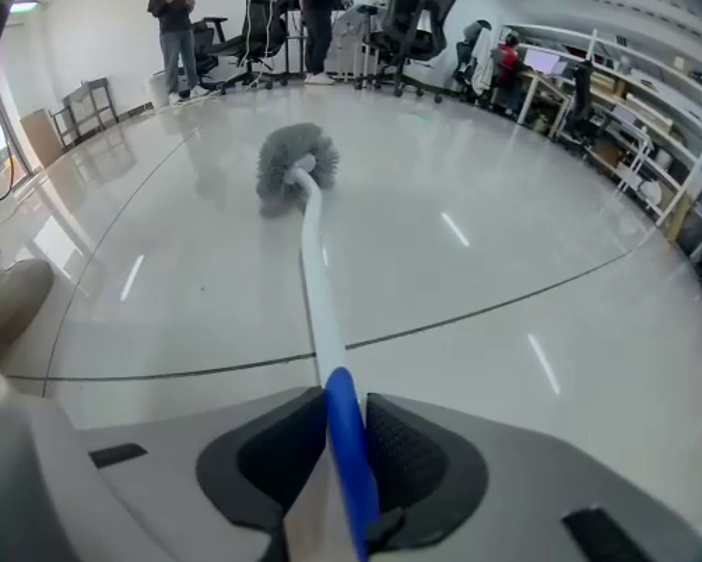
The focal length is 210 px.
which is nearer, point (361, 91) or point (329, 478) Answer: point (329, 478)
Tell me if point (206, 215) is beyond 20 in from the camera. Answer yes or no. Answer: No
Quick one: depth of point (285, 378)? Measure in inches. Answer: 5.6
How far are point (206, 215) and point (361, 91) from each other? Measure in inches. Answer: 60.7
